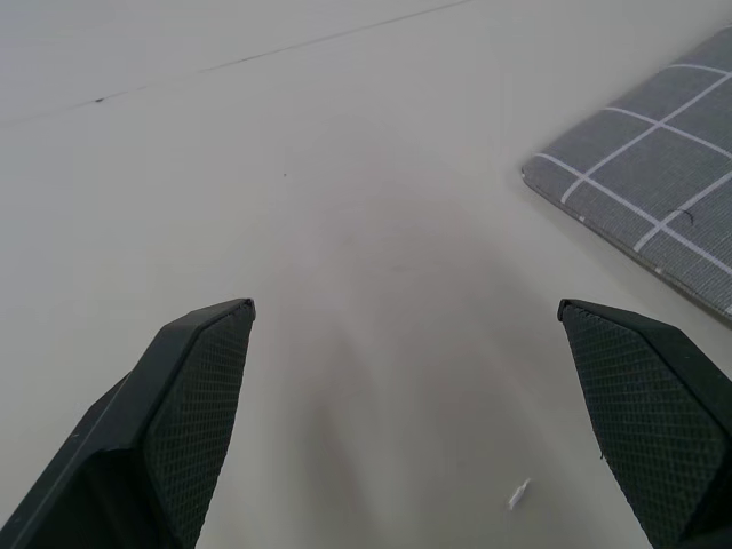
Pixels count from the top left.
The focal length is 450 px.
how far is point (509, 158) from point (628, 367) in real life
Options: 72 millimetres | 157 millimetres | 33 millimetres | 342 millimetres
157 millimetres
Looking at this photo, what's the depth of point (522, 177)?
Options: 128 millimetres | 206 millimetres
206 millimetres
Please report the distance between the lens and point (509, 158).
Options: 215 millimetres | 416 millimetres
215 millimetres
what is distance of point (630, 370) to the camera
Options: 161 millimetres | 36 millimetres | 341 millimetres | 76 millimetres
76 millimetres
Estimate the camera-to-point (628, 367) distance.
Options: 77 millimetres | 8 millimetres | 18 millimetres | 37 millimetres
77 millimetres
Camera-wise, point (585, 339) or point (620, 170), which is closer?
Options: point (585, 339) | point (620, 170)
point (585, 339)
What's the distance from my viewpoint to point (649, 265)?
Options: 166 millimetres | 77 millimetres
166 millimetres
